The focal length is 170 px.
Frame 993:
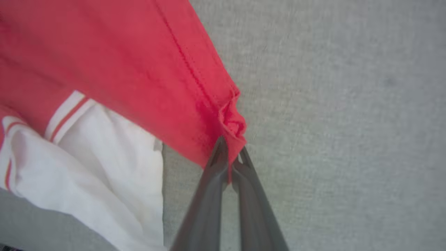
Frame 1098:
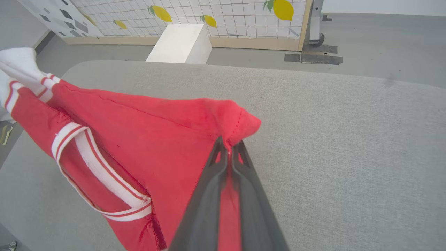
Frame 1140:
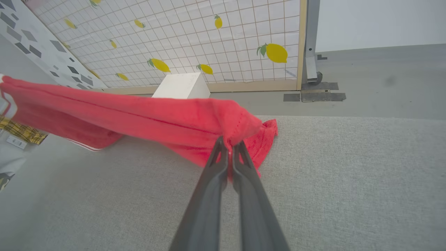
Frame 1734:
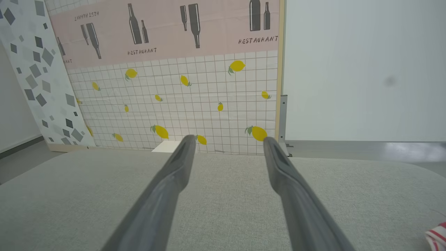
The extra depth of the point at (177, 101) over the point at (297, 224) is 89.7cm.
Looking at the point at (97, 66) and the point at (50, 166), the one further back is the point at (97, 66).
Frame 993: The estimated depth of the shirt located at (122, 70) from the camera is 11.0cm.
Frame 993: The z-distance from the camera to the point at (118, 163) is 11.0cm.
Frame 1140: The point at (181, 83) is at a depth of 86.2cm.
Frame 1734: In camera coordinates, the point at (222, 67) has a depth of 84.3cm.
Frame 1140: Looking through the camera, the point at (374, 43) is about 71.1cm away.
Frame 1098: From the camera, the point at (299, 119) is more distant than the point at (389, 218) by 8.9cm.
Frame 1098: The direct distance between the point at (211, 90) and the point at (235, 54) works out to 63.1cm.
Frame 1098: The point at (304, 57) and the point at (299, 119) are 63.0cm apart.
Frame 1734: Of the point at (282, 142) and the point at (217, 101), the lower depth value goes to the point at (217, 101).
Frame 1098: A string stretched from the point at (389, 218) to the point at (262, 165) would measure 17.6cm.
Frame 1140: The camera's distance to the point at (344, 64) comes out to 81.4cm.
